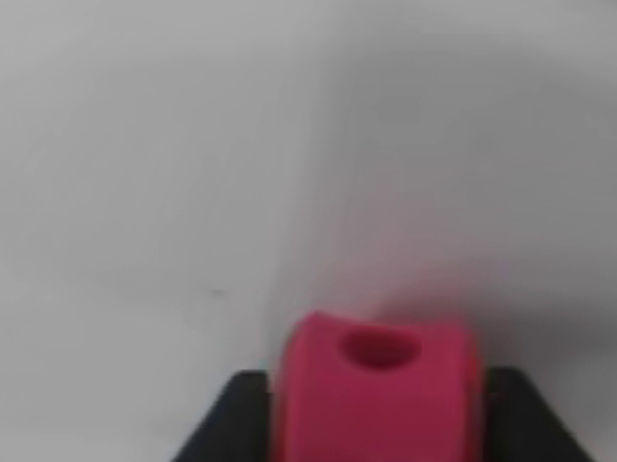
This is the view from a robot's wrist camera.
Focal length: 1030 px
### From the surface at (582,330), how far is the surface at (607,217) in inches? Just the number.
0.6

### Report the depth value at the surface at (257,358). Measure in inches. Just the number.
5.0

### From where this photo was taken, how far away is the surface at (607,217) in inches? Just the number.
4.4

